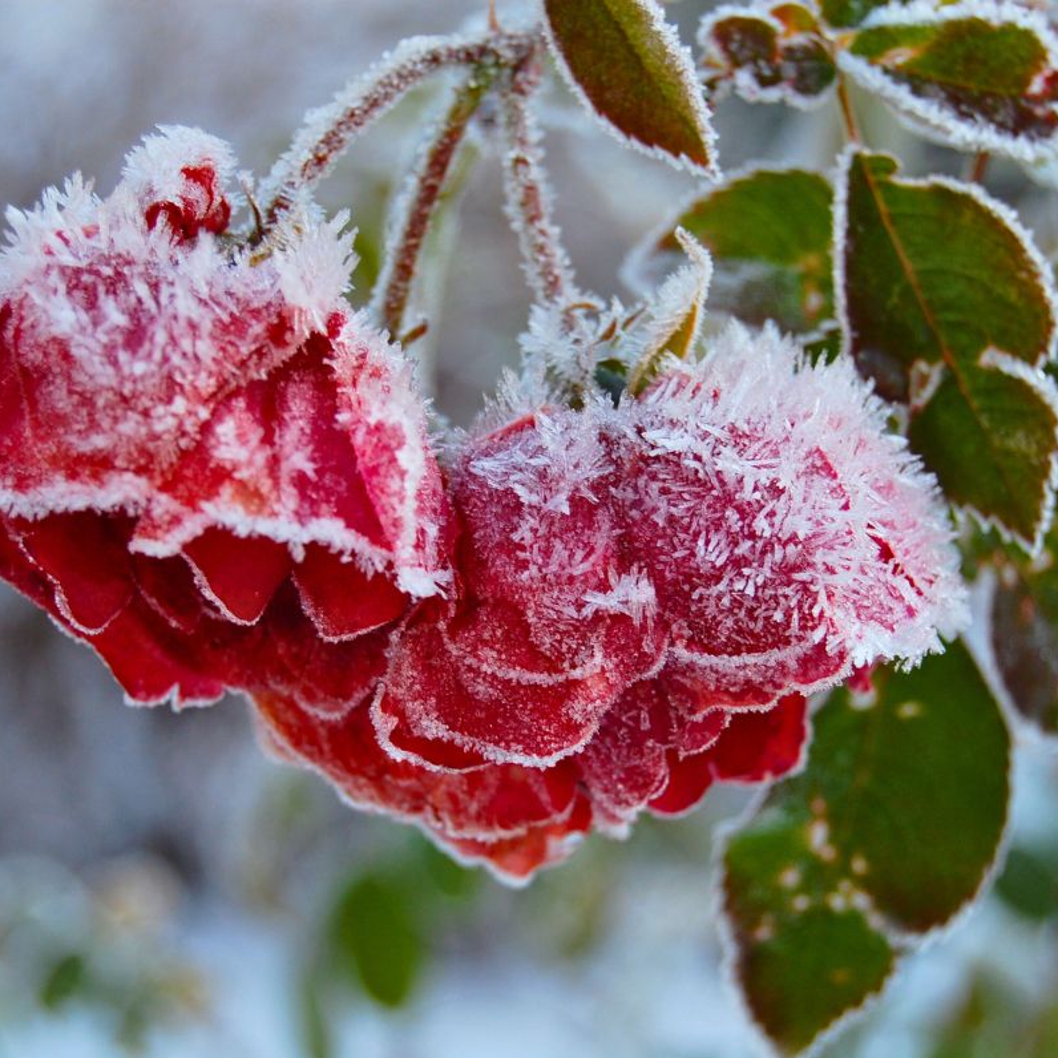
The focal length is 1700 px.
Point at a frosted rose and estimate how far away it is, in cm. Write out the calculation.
Position in the image: (645, 606)
Edge pixels: (352, 798), (893, 439)
Size in pixels = √((893 - 352)² + (798 - 439)²) = 649 px
True size ≈ 6.1 cm
Depth = focal length · true size / size in pixels = 1700 · 6.1 / 649 = 16.0 cm
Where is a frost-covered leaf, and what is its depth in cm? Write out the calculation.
Position in the image: (864, 844)
Edge pixels: (756, 1020), (976, 669)
Size in pixels = √((976 - 756)² + (1020 - 669)²) = 414 px
True size ≈ 5.1 cm
Depth = focal length · true size / size in pixels = 1700 · 5.1 / 414 = 20.9 cm
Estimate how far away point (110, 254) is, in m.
0.153
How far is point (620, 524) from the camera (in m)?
0.163
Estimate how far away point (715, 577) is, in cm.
15.8
